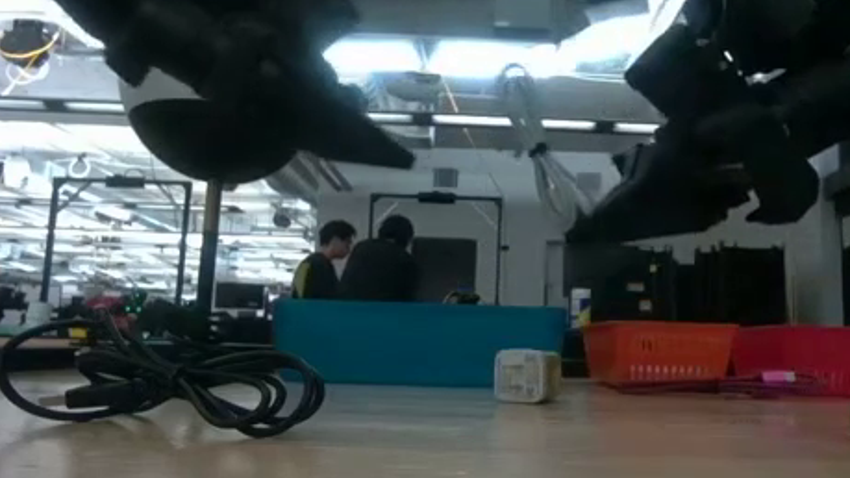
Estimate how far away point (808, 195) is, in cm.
29.6
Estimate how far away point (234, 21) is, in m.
0.328
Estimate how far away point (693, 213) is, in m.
0.355
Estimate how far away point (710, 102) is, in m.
0.356
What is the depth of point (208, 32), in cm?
39.6
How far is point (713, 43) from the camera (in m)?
0.333
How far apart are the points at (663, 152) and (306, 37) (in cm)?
24.8
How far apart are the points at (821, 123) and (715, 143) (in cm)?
8.1
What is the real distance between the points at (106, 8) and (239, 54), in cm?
15.7
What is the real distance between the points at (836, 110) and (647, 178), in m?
0.121
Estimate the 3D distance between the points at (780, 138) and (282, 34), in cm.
26.6
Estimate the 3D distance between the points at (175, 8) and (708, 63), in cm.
34.1
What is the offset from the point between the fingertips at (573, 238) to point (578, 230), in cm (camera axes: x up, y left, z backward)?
0.4, -0.3, 0.5
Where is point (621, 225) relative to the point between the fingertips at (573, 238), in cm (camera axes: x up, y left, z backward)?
0.7, -2.8, 0.9
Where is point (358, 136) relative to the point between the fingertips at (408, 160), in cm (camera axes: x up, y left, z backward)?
1.2, 3.0, 2.1
